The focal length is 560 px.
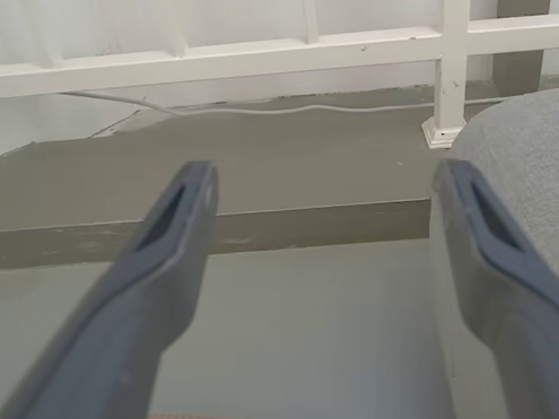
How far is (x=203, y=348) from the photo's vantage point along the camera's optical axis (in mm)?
707

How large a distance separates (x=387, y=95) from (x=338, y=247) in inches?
13.42

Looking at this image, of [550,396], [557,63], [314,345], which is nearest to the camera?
[550,396]

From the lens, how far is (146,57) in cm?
79.7

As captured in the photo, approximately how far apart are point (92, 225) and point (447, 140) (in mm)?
541

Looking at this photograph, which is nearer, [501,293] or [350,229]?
[501,293]

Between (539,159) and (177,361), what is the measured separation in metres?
0.484

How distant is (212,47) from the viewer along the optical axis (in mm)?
792

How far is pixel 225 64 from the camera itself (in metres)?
0.781

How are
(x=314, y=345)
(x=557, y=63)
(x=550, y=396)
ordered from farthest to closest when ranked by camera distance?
1. (x=557, y=63)
2. (x=314, y=345)
3. (x=550, y=396)

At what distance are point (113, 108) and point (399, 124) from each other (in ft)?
1.827

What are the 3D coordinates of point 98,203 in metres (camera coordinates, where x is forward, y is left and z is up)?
(0.849, 0.268, 0.010)

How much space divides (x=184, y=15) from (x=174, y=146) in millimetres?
253

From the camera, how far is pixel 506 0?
0.911 metres

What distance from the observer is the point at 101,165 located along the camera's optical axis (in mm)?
932

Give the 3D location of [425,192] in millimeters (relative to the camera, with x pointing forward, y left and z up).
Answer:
(759, -203, 23)

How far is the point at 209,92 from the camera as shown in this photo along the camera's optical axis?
103.8cm

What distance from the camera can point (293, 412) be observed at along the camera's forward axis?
62.9 cm

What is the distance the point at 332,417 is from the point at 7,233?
529 millimetres

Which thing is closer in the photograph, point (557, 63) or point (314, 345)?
point (314, 345)

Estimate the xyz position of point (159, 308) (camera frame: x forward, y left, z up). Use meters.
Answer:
(0.085, 0.017, -0.014)

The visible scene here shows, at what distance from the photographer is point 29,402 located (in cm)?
6.8

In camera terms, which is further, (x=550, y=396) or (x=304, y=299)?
(x=304, y=299)
